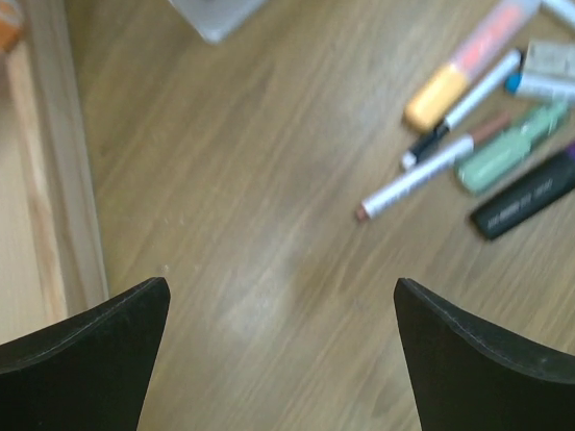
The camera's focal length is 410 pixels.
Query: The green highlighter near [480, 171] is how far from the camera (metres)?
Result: Close to 0.275m.
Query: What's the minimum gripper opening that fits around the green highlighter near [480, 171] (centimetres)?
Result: About 2.2cm.
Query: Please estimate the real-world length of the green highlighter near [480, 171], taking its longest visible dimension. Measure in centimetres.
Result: Somewhere around 8.8cm.
